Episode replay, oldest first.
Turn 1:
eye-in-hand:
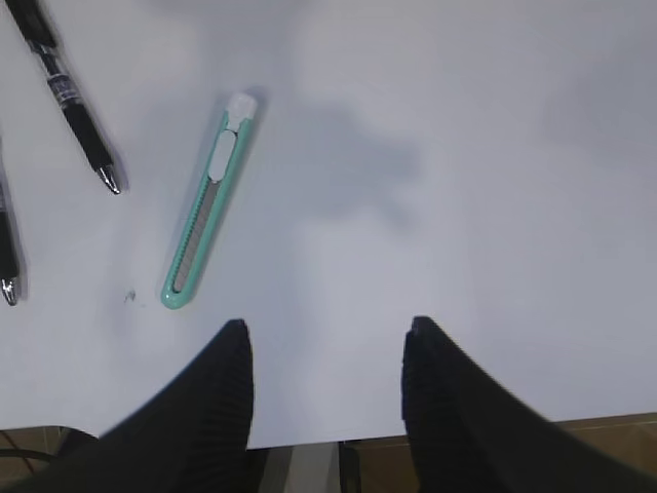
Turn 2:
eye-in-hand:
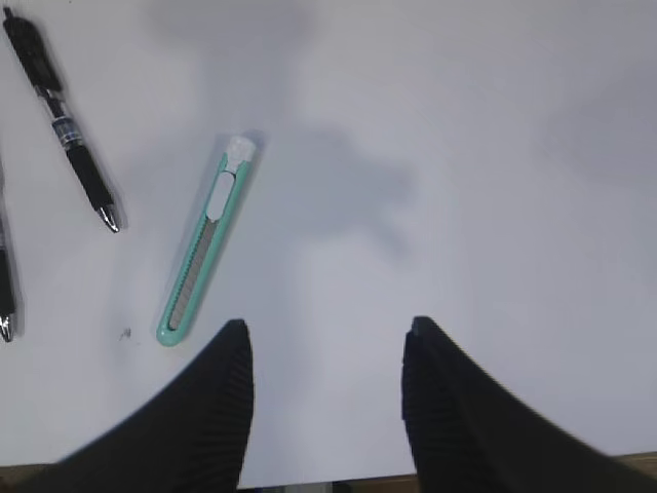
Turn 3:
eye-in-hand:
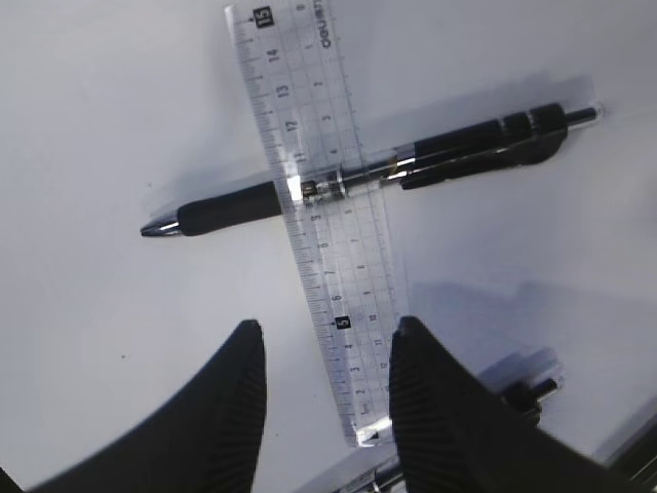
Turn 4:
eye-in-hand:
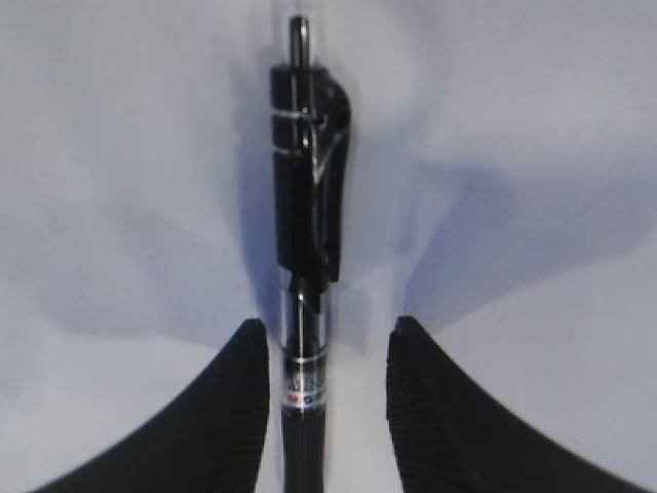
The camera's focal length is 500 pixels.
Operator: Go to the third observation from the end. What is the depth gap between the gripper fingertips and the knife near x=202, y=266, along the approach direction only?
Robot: 157 millimetres or so.
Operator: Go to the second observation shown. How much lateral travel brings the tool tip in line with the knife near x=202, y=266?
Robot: Roughly 68 millimetres to the left for the knife near x=202, y=266.
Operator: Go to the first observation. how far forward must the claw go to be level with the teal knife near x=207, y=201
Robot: About 165 millimetres, forward only.
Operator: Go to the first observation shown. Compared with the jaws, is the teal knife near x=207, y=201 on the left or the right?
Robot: Confirmed: left.
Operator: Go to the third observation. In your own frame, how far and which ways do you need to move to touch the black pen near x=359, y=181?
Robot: Should be 12 millimetres to the right, 21 millimetres up and 49 millimetres forward.
